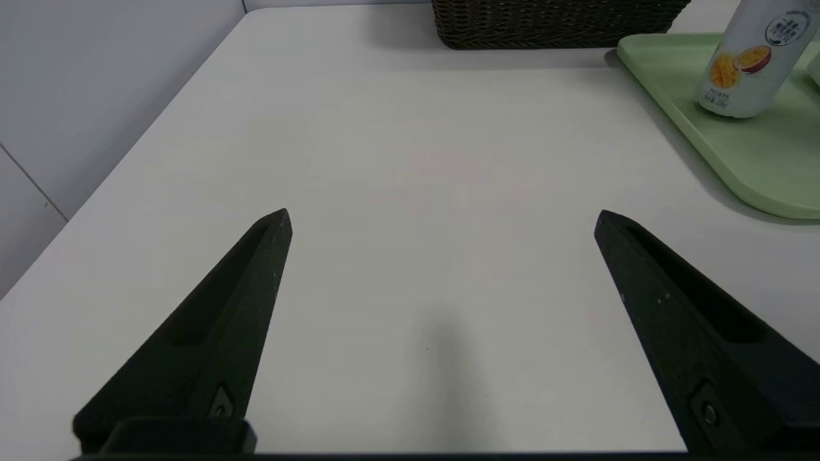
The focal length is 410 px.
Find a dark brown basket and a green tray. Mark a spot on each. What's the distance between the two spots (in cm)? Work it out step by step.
Dark brown basket: at (479, 24), depth ≈ 41.1 cm
Green tray: at (761, 149), depth ≈ 29.2 cm
Offset across the image ≈ 23.5 cm
Depth offset = 41.1 − 29.2 = 11.9 cm
Straight-line distance = √(offset across the image² + depth offset²) = √(23.5² + 11.9²) = 26.3 cm
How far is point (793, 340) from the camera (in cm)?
18.8
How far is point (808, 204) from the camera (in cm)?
25.0
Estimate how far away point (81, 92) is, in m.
0.30
